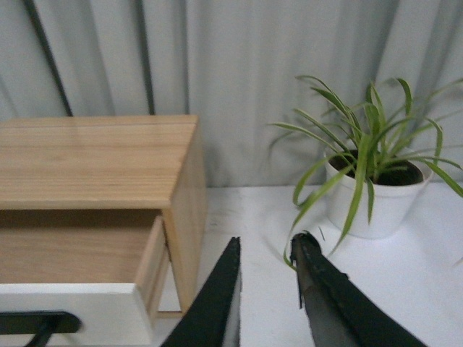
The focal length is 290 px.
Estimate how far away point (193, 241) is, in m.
0.434
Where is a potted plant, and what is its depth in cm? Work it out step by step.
Location: (370, 163)
Edges: (367, 86), (367, 236)
Apparent span = 236 - 86 = 150 px
Real span: about 28.9 cm
Depth = focal length * real span / apparent span = 290 * 28.9 / 150 = 55.9 cm
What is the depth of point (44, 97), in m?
0.553
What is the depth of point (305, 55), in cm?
51.9
